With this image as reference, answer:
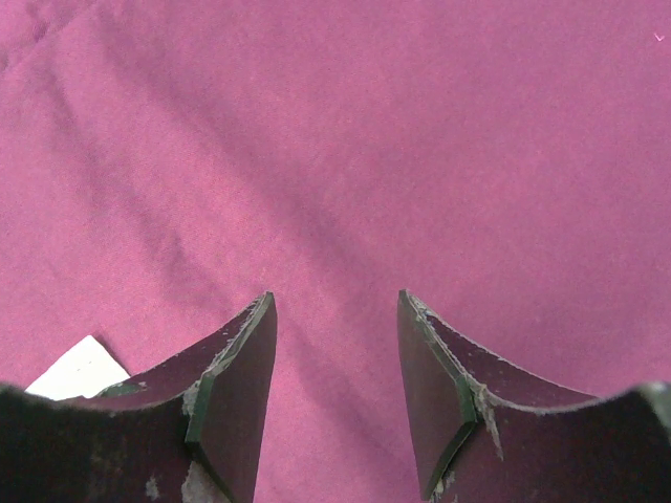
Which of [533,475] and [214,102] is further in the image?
[214,102]

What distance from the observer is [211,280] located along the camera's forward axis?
0.694 feet

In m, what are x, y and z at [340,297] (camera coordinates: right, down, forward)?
(0.002, 0.021, 0.214)

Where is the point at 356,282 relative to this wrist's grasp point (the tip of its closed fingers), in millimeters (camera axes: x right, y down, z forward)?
(10, -3, 65)

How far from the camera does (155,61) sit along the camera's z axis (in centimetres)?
22.1

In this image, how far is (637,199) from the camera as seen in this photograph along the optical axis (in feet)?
0.741

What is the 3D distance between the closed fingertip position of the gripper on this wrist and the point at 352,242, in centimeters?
7.1

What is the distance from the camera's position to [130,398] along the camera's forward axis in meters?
0.066

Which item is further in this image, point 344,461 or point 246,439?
point 344,461

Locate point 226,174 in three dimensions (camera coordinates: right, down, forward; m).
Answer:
(-0.052, -0.037, 0.217)

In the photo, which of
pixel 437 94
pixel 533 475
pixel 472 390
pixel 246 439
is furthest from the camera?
pixel 437 94

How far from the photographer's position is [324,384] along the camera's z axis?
8.23 inches

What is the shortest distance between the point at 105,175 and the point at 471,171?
176 mm

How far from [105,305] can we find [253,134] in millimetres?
105

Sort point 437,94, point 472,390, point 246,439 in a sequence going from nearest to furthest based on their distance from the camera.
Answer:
point 472,390
point 246,439
point 437,94

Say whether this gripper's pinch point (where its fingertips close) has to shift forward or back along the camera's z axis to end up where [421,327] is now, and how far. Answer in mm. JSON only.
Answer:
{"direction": "back", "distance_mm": 40}

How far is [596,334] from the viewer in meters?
0.218

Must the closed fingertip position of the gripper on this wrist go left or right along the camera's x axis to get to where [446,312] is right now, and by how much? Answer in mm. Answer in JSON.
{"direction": "right", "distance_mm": 53}

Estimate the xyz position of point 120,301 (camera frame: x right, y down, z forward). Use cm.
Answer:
(-9.9, 2.3, 20.8)

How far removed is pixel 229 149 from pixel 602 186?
7.35 inches

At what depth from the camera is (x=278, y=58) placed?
22.5cm

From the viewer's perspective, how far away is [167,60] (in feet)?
0.726

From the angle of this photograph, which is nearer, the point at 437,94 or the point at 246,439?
the point at 246,439

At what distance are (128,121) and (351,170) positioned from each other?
0.109 m

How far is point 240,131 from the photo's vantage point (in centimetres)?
22.0

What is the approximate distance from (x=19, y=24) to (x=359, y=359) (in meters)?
0.229

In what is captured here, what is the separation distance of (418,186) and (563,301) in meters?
0.090
